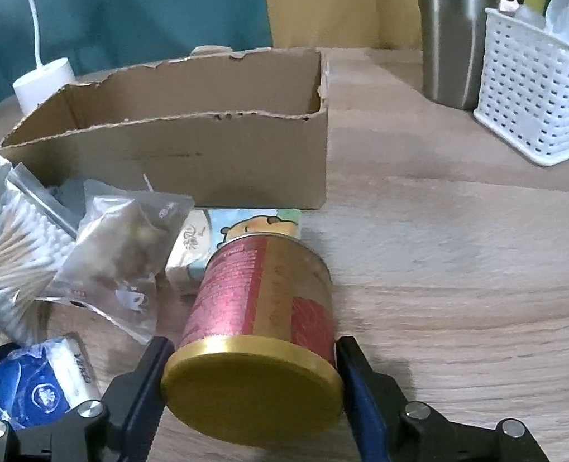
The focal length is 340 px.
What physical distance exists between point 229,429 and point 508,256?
0.181m

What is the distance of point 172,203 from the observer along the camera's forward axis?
0.180m

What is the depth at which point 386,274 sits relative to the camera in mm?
176

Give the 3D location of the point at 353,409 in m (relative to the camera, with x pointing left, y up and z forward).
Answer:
(-0.021, -0.052, 0.090)

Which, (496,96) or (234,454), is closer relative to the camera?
(234,454)

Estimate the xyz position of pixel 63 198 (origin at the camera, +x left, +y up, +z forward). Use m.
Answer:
(0.145, 0.023, 0.192)

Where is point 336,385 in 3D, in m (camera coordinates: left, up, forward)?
(-0.016, -0.044, 0.091)

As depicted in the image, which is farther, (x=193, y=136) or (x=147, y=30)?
(x=147, y=30)

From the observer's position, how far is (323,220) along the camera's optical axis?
208mm

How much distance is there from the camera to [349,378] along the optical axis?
95 millimetres

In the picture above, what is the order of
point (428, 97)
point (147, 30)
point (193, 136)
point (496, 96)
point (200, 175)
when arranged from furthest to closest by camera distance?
point (147, 30) > point (428, 97) > point (496, 96) > point (200, 175) > point (193, 136)

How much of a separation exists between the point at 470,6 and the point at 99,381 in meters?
0.393

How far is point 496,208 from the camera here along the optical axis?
8.07 inches

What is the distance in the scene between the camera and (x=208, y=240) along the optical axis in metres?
0.170

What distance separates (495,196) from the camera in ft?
0.703

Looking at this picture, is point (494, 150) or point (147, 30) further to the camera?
point (147, 30)

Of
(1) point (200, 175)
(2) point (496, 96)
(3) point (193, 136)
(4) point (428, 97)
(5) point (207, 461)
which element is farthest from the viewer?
(4) point (428, 97)

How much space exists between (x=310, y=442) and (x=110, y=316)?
10.7cm

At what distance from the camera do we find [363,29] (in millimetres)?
448

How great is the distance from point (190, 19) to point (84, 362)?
1.675 ft

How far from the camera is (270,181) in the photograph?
201 millimetres

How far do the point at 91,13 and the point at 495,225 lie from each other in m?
0.630

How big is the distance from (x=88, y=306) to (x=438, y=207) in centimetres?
21.4
